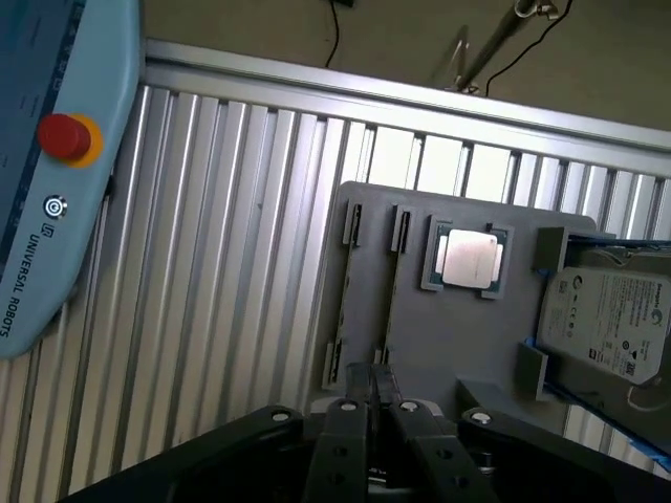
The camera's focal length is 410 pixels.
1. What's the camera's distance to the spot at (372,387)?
13.0 centimetres.
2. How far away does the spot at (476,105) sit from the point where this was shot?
33.2 centimetres.
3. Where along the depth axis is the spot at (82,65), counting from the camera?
28.5 centimetres.
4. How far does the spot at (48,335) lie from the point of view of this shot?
33.5 centimetres.
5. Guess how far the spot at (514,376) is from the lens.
33.0 centimetres.
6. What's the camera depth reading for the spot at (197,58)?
32.8 centimetres.
